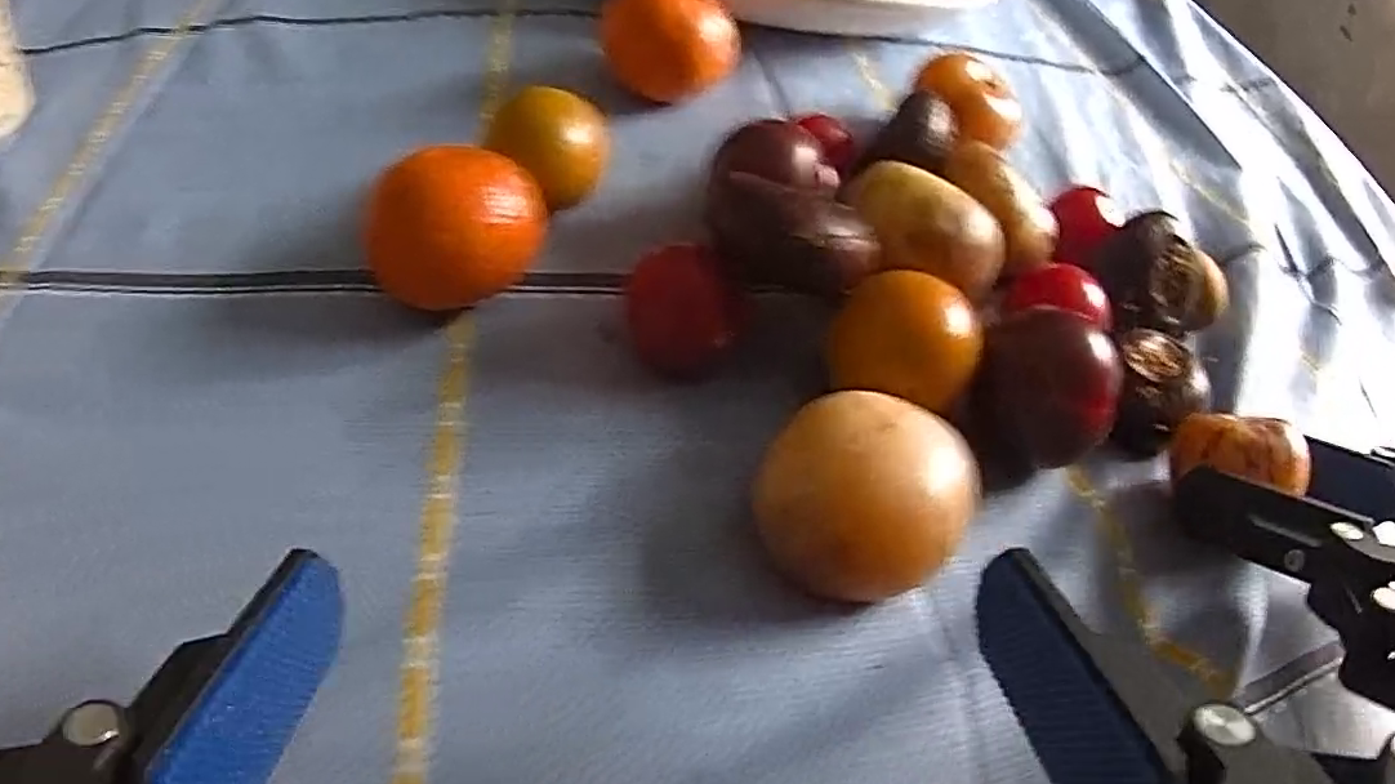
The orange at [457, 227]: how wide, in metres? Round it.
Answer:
roughly 0.05 m
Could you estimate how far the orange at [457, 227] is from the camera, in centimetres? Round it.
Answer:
18 cm, roughly.
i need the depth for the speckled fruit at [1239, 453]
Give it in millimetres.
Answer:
I'd say 159 mm.
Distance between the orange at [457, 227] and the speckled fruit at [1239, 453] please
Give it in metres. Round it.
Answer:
About 0.20 m.
